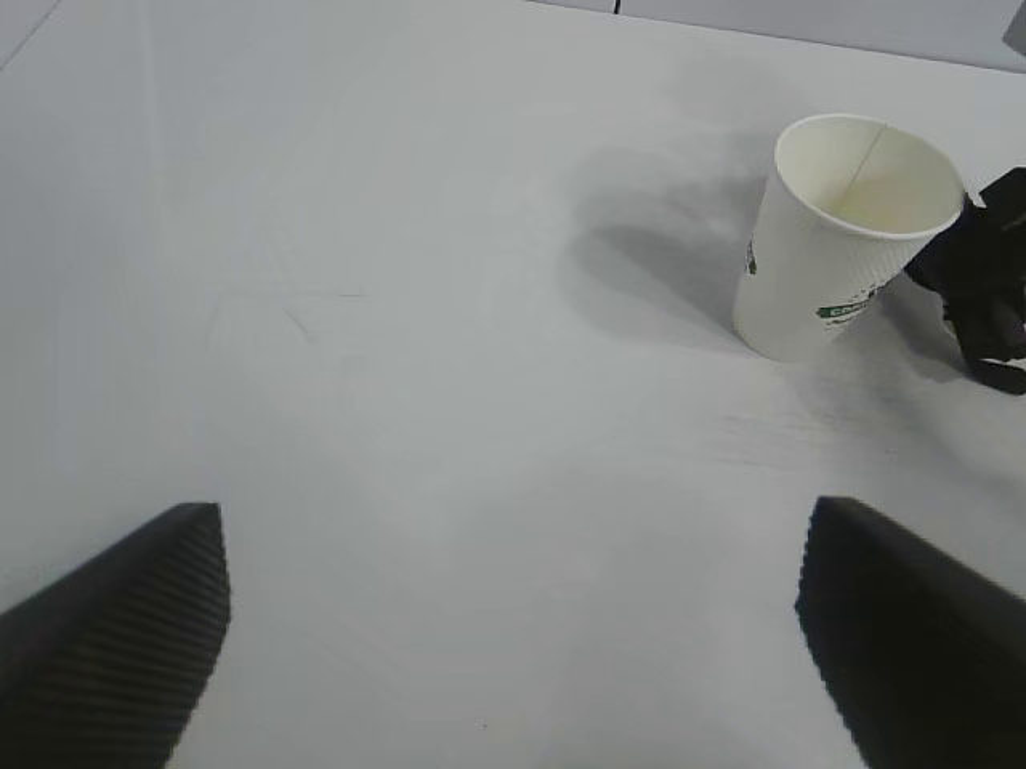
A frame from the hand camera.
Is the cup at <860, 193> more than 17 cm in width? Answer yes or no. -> No.
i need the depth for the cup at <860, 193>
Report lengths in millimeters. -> 451 mm.
